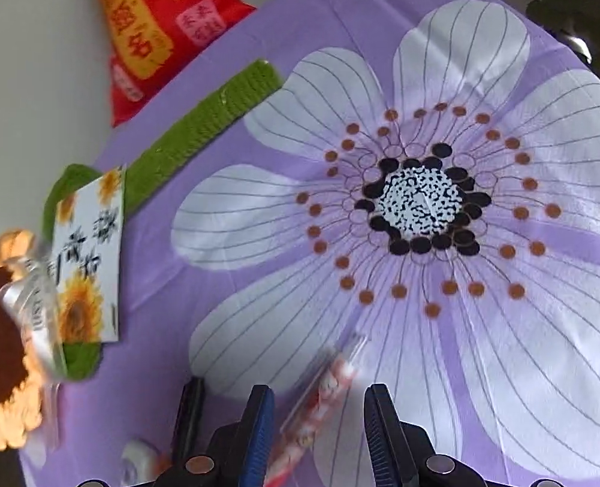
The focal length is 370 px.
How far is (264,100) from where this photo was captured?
206mm

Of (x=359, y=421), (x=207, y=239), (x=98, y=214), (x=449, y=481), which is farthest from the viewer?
(x=98, y=214)

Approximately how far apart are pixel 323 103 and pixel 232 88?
2.13 inches

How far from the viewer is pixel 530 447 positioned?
94 mm

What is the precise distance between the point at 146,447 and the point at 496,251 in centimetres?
19.9

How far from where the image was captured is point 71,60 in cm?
36.8

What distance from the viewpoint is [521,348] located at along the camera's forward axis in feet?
0.351

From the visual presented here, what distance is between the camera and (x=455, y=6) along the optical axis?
0.526 feet

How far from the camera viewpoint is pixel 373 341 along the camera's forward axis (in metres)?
0.135

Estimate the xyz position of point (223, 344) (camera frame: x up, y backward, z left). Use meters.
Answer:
(-0.048, -0.170, 0.037)

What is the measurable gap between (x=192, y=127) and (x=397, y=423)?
0.612 ft

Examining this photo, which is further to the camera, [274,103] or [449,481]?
[274,103]

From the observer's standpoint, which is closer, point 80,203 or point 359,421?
point 359,421

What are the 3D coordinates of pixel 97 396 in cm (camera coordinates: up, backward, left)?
(-10.1, -21.4, 14.4)

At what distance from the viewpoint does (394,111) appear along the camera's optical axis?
160 millimetres

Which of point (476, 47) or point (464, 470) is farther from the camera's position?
point (476, 47)

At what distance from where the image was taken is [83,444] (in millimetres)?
214

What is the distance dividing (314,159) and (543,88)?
11.3 centimetres

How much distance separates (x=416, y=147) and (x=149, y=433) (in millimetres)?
205

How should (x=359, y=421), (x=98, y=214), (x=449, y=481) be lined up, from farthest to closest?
(x=98, y=214)
(x=359, y=421)
(x=449, y=481)

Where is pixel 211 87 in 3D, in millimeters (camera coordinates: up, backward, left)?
(110, -236, 62)

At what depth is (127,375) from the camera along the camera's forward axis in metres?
0.201

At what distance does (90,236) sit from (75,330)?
6.1 cm
